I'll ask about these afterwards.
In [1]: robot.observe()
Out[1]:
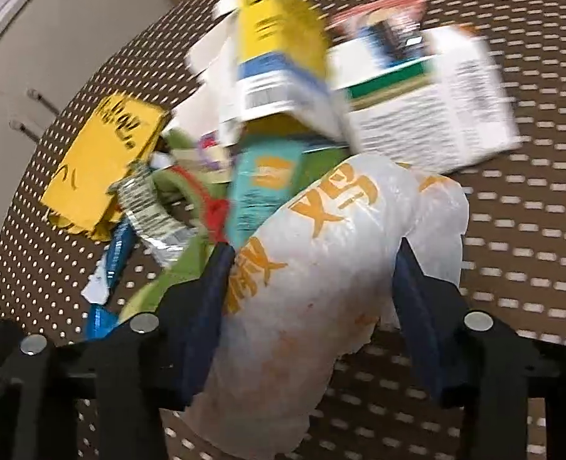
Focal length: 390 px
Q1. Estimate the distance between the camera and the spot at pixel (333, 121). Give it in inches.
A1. 8 inches.

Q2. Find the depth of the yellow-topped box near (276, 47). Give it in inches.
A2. 7 inches.

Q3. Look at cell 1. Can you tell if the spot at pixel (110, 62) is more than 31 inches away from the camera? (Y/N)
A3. N.

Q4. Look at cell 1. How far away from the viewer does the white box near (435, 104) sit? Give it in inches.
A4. 6 inches.

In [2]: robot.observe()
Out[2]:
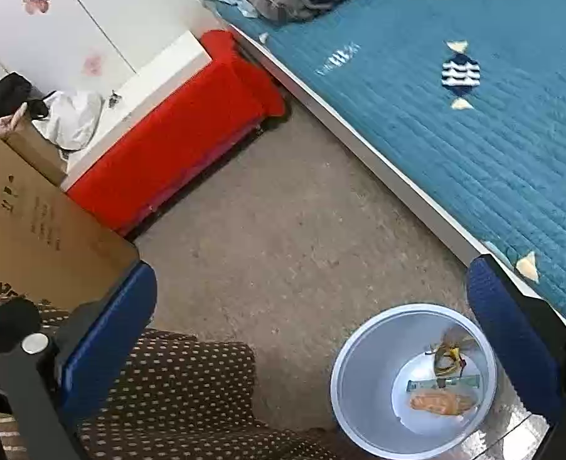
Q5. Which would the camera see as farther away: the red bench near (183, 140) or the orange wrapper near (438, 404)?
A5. The red bench.

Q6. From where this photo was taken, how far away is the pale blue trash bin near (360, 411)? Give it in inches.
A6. 25 inches.

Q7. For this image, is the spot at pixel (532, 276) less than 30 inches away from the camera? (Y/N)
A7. Y.

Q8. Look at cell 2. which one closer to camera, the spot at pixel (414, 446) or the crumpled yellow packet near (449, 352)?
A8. The spot at pixel (414, 446).

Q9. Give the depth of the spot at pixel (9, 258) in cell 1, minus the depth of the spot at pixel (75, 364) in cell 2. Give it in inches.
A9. 8 inches.

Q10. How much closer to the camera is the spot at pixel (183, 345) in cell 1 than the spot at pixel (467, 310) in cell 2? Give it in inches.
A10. 27 inches.

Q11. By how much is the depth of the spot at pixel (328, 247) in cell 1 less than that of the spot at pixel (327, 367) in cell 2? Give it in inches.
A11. 30 inches.

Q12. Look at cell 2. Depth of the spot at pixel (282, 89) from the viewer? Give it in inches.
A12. 55 inches.

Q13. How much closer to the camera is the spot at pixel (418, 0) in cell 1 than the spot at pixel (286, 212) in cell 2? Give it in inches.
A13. 38 inches.

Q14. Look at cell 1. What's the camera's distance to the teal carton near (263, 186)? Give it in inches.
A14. 8 inches.

